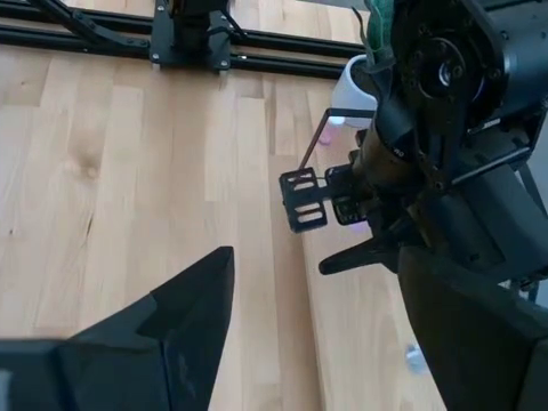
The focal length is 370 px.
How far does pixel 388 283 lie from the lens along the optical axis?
1.574ft

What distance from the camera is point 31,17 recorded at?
57.3cm

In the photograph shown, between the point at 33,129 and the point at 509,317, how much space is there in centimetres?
59.9

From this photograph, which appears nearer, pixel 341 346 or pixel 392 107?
pixel 392 107

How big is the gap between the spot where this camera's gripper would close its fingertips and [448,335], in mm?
42

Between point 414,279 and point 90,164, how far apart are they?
0.512 m

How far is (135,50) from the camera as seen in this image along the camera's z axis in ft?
1.909

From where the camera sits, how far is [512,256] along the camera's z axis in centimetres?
19.7

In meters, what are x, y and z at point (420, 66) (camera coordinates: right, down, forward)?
(0.072, -0.068, 0.180)

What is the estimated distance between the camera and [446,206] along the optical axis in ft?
0.675

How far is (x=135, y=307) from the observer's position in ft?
0.227

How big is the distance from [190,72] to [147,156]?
0.174 meters

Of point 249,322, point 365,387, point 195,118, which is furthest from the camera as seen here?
point 195,118

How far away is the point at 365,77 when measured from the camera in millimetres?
243

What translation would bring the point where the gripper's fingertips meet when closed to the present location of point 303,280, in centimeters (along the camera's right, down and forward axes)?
(2.9, 8.4, 39.5)

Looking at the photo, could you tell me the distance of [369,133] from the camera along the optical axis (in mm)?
245

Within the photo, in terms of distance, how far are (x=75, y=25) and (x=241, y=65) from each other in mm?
254

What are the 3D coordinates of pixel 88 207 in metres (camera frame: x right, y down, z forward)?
(-0.245, 0.002, 0.484)

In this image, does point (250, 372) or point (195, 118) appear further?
point (195, 118)

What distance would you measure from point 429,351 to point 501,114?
0.141 metres

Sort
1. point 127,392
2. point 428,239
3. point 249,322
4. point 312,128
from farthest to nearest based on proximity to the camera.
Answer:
point 312,128 → point 249,322 → point 428,239 → point 127,392

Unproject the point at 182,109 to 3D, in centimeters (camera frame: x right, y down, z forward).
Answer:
(-14.4, -15.1, 57.7)

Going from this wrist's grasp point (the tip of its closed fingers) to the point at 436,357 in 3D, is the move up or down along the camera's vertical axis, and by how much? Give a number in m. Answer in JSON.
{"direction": "down", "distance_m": 0.017}

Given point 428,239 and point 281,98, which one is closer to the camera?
point 428,239

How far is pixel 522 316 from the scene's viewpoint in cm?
6.6

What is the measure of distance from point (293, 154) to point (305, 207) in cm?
26.6

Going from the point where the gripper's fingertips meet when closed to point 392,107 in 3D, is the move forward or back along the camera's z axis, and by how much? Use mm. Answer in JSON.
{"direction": "forward", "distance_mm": 110}
